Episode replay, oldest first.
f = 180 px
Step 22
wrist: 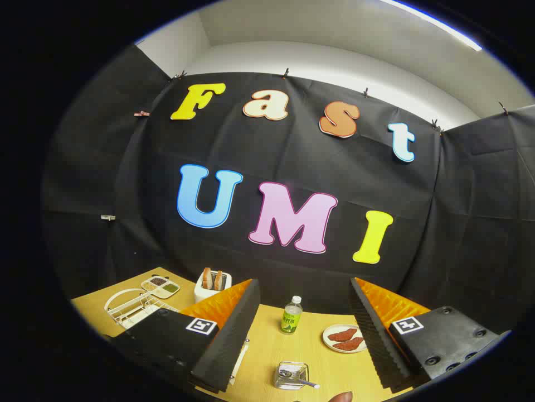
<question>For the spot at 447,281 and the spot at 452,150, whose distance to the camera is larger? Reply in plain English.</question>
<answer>The spot at 452,150 is deeper.</answer>
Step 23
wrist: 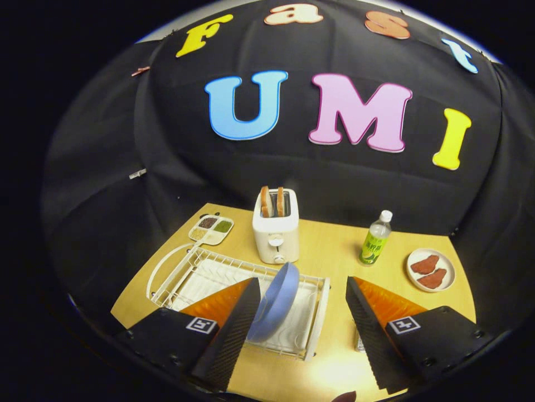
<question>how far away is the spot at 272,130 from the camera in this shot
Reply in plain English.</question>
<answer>It's roughly 644 millimeters from the lens.</answer>
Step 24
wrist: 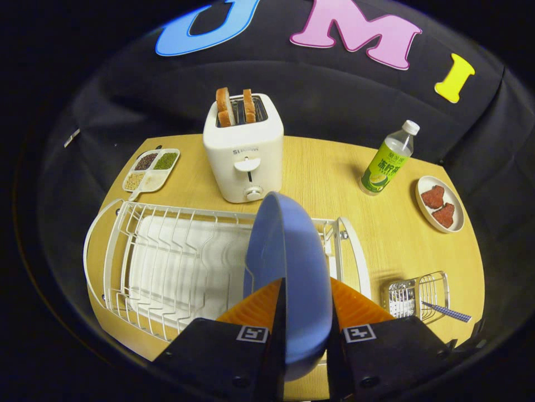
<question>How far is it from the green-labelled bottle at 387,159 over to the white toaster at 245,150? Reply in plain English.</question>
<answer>I'd say 267 millimeters.</answer>
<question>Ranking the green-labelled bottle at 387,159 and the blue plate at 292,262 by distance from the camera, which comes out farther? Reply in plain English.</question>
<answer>The green-labelled bottle.</answer>
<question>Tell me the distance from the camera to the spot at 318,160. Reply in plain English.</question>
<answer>It's about 456 millimeters away.</answer>
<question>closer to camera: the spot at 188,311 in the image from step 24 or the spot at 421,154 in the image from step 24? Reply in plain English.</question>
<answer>Closer: the spot at 188,311 in the image from step 24</answer>
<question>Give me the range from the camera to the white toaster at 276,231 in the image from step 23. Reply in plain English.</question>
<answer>Depth: 454 millimeters.</answer>
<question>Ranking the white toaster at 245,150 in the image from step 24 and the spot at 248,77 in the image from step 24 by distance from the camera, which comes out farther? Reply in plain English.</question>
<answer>The spot at 248,77 in the image from step 24 is more distant.</answer>
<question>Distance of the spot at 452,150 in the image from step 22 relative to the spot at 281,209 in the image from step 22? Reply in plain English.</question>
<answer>Just about 1128 millimeters.</answer>
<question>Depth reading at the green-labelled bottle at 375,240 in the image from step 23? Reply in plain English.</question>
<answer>I'd estimate 418 millimeters.</answer>
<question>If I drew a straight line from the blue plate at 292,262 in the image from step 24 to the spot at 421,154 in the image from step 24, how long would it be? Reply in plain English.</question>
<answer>roughly 884 millimeters</answer>
